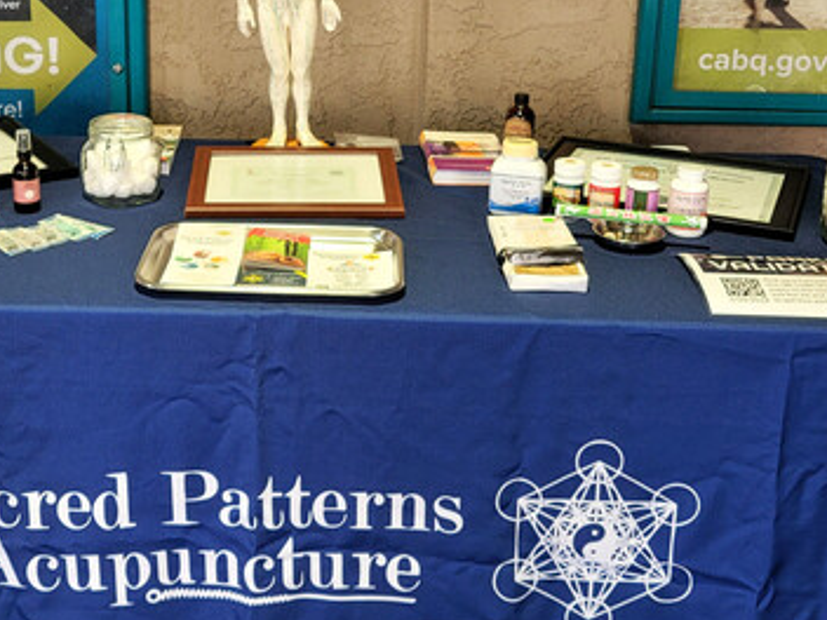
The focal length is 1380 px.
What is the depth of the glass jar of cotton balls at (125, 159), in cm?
209.3
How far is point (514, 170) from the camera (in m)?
2.095
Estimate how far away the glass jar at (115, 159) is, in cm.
209.3
